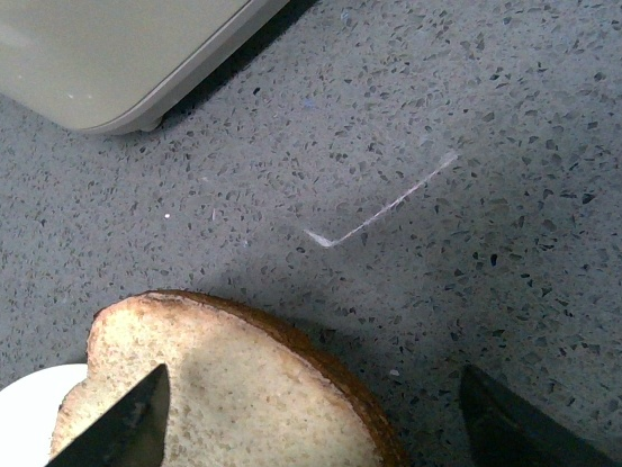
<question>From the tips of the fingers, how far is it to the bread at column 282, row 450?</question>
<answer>about 0.7 inches</answer>
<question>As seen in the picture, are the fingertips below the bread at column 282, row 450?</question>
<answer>no</answer>
